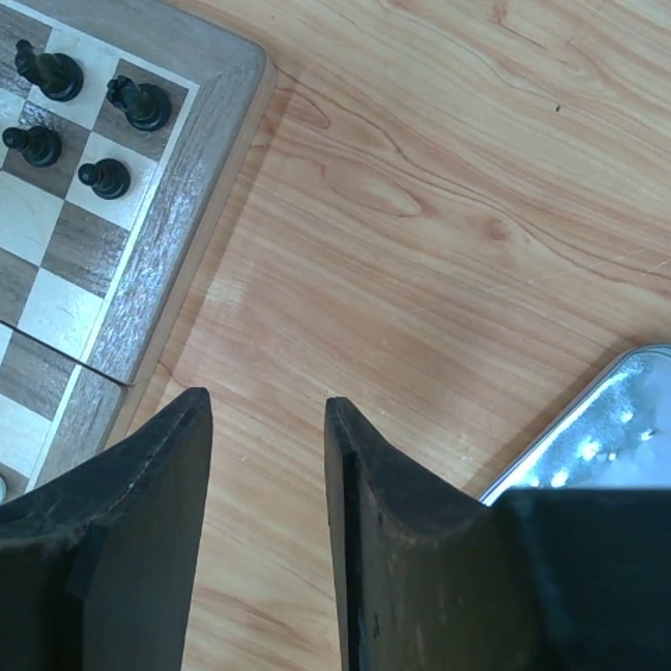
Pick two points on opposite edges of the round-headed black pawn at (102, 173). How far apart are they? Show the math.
Real span ≈ 1.6 cm
Edge pixels: (90, 163), (124, 192)
Apparent span = √((124 - 90)² + (192 - 163)²) = 45 px
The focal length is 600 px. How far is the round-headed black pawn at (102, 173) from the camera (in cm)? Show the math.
Distance from the camera = focal length × real span / apparent span = 600 × 1.6 / 45 = 21.3 cm
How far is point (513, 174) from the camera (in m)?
0.238
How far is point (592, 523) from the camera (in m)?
0.033
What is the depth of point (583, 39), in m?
0.227
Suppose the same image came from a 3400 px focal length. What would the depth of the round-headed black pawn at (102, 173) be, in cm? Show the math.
Distance from the camera = focal length × real span / apparent span = 3400 × 1.6 / 45 = 120.9 cm
